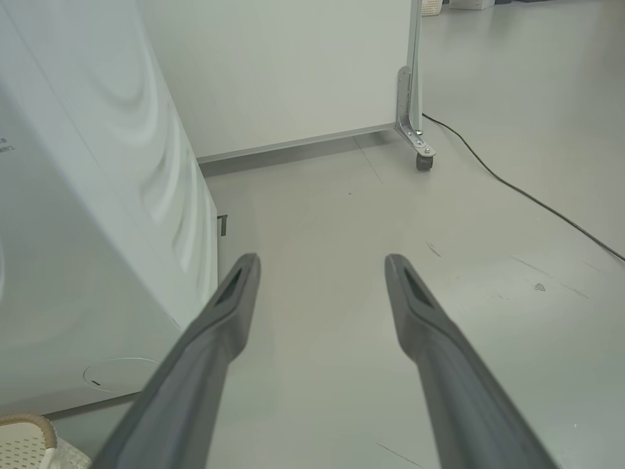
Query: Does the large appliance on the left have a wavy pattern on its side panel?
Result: Yes, it does
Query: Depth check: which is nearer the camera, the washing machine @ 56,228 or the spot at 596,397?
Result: The washing machine @ 56,228.
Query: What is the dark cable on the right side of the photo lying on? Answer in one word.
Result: Floor
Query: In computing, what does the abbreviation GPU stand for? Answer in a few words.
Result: Graphics processing unit
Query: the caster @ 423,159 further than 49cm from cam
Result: Yep.
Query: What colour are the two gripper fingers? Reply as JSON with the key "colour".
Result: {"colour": "grey"}
